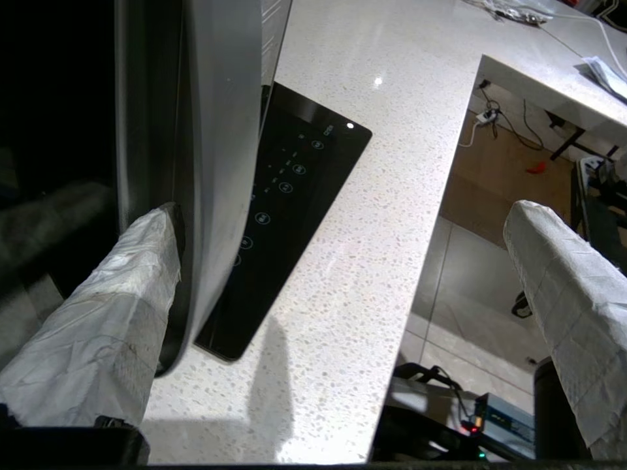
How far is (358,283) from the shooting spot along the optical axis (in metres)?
0.35

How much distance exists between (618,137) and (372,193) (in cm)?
56.8

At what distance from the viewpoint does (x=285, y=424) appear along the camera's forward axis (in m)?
0.26

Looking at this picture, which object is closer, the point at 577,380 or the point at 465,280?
the point at 577,380

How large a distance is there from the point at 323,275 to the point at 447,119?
0.33m

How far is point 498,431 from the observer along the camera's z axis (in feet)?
2.89

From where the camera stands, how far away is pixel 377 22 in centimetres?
68.6

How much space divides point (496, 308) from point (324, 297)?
4.316 ft

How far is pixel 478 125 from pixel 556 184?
1.543 feet

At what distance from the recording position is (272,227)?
347 millimetres

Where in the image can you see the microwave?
(215, 130)

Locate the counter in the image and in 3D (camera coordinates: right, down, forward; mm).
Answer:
(347,275), at (28, 33, 348)

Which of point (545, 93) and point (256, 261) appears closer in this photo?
point (256, 261)

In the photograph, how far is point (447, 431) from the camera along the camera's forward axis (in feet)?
3.06

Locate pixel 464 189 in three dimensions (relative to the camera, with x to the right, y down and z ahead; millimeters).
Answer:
(634, -191, 1794)

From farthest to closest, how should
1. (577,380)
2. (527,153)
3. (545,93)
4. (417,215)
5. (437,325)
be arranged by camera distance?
(527,153) > (437,325) > (545,93) > (417,215) > (577,380)

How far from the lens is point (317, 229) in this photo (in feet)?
1.20

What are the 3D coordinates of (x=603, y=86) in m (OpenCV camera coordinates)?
(0.536, -0.274, 0.783)

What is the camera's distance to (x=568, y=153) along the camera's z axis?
2.21 meters
